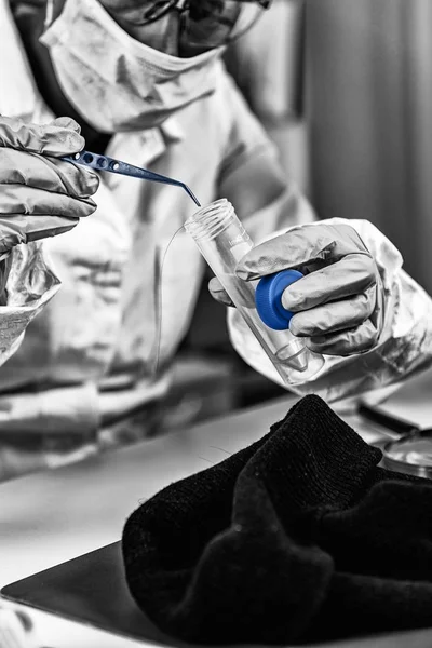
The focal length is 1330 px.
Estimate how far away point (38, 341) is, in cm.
98.4
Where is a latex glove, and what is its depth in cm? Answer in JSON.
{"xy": [323, 286], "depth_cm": 76.2}
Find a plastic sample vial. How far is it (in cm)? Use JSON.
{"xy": [241, 292], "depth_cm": 76.1}
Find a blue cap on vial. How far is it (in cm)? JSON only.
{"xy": [274, 298], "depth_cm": 73.8}
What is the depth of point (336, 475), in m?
0.707
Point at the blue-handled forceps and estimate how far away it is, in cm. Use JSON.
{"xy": [125, 170], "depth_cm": 74.2}
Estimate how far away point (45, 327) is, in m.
0.979
